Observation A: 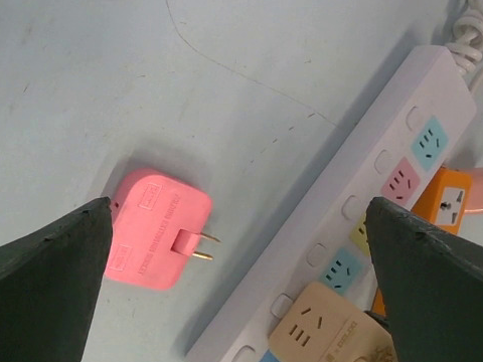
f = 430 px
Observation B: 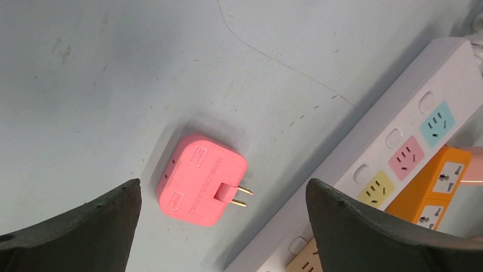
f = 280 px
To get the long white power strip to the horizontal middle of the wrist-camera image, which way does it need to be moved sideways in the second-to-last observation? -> Left
